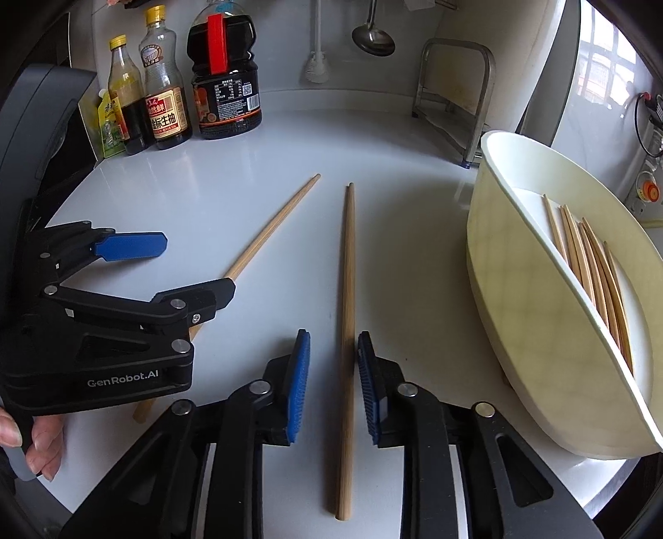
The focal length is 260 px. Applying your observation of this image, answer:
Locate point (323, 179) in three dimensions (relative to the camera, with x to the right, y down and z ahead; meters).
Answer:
(-0.009, -0.097, 0.227)

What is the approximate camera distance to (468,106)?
0.764 feet

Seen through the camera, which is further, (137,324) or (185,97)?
(185,97)

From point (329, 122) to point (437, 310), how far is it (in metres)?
0.337

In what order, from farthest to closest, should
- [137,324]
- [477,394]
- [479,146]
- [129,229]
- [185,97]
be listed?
[185,97], [479,146], [129,229], [477,394], [137,324]

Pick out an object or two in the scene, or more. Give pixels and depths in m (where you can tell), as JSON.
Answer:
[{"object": "ladle", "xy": [373, 37]}, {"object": "cream tub", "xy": [522, 332], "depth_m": 0.087}, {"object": "metal rack", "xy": [460, 86], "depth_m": 0.235}]

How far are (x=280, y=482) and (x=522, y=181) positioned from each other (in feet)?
1.027

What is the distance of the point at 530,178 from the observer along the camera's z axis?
0.192m

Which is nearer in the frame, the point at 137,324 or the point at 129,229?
the point at 137,324

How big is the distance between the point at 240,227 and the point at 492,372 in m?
0.199

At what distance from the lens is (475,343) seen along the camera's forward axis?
13.1cm

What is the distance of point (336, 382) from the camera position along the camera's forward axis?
119mm

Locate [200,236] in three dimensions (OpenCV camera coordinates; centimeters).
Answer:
(-10.4, -3.7, 17.9)

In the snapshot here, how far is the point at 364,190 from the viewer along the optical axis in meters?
0.218

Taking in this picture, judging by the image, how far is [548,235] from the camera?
16.1 centimetres

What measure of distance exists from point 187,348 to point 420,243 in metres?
0.162

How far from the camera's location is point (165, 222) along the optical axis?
191mm

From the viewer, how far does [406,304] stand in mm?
147
